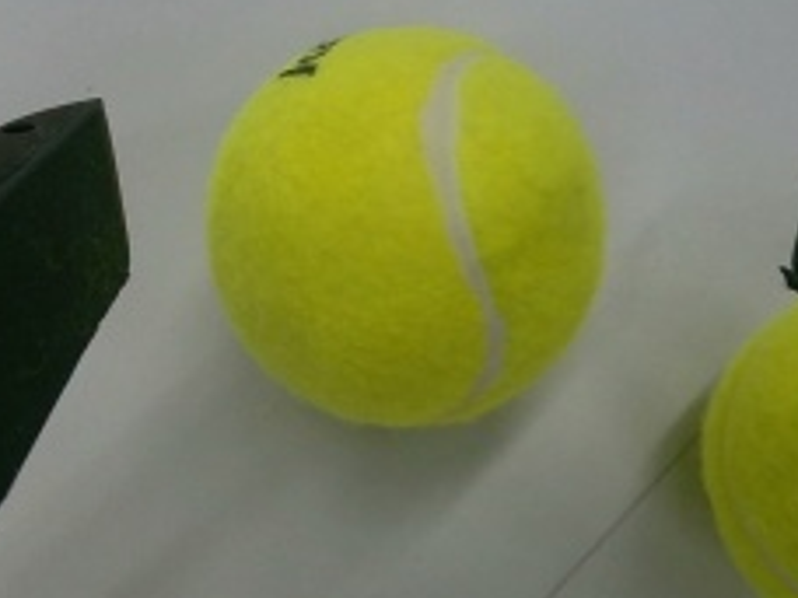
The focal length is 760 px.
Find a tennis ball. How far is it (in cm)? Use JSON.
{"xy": [404, 211], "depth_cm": 9.8}
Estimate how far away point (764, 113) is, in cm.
18.5
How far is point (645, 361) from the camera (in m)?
0.159
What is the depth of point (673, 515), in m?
0.150
